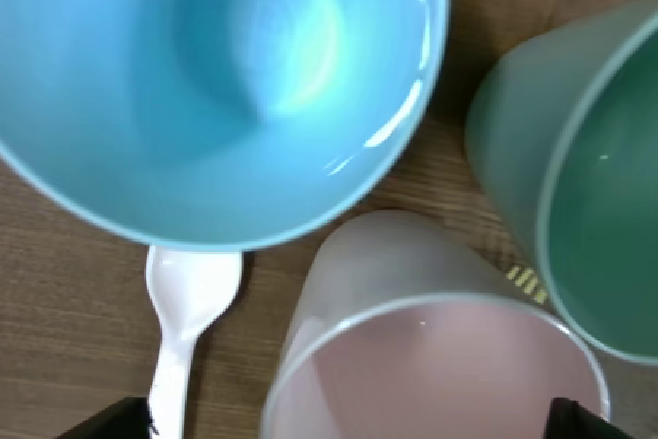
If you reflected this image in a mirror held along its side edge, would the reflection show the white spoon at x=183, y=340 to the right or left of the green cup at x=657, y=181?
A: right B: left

A

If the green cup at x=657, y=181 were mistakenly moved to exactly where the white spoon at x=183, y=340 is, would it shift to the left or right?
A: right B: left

B

